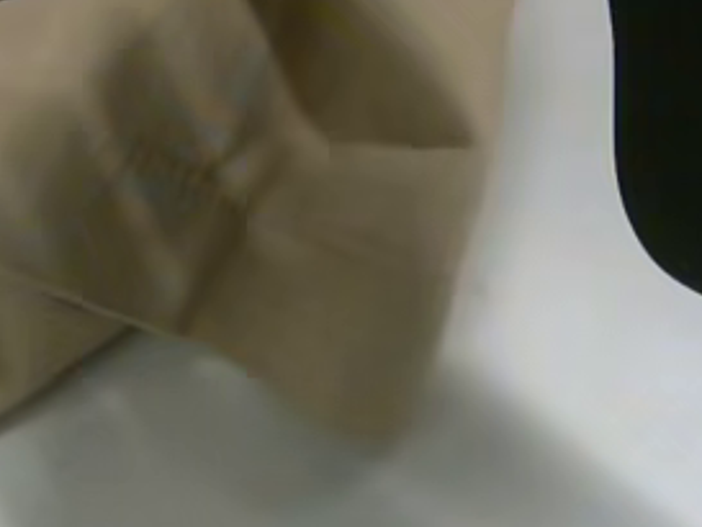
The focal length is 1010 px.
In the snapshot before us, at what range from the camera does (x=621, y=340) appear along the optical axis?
0.690 ft

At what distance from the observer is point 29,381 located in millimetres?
236

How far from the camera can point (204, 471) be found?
21.4 cm

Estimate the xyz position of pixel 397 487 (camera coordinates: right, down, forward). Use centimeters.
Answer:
(0.8, 4.3, 20.1)

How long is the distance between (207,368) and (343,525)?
0.05m

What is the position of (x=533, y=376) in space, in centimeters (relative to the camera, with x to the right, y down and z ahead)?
(3.6, 2.2, 20.9)

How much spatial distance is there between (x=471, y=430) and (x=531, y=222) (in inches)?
2.13

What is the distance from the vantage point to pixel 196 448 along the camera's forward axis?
0.717 ft

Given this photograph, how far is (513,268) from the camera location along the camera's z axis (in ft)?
0.75

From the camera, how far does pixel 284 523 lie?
20.2cm

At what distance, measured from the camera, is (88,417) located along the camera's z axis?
231mm

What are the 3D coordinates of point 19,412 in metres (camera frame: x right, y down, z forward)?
(-0.079, 0.036, 0.237)

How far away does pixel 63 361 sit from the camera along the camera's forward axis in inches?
9.36

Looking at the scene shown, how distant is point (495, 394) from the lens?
20.9cm
